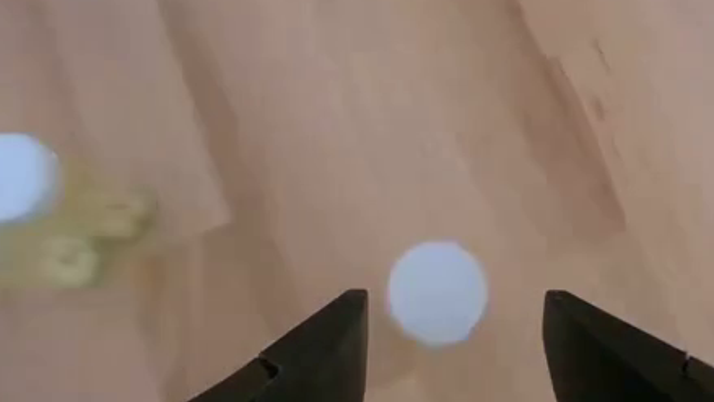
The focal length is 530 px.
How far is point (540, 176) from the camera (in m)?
0.21
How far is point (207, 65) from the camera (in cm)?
22.3
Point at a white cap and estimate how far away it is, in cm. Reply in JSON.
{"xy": [5, 181], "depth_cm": 15.0}
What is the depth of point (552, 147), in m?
0.21
